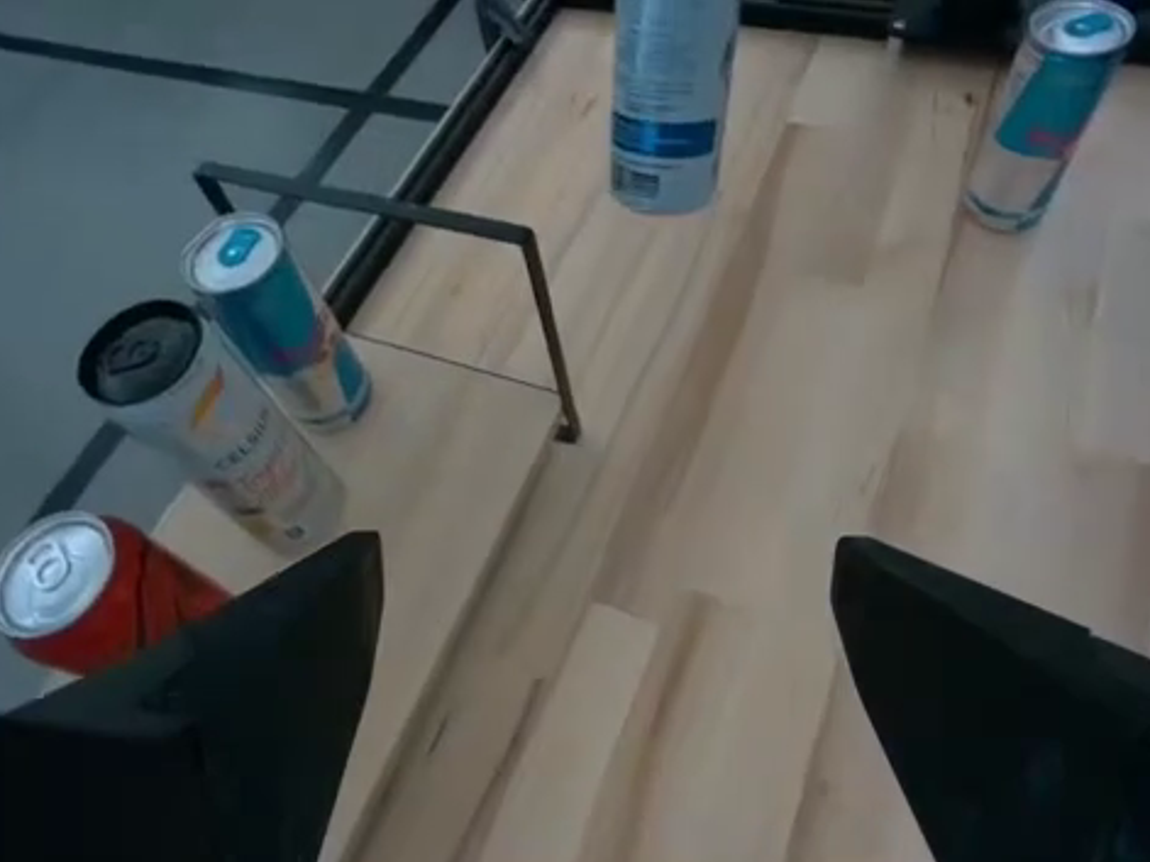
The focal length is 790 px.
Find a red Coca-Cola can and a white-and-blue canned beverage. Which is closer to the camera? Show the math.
Red Coca-Cola can: at (94, 592), depth: about 31.3 cm
White-and-blue canned beverage: at (1080, 30), depth: about 43.6 cm
Depths: 31.3 < 43.6
Answer: red Coca-Cola can
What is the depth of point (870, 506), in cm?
45.6
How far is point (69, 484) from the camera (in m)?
1.62
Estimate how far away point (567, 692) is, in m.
0.43
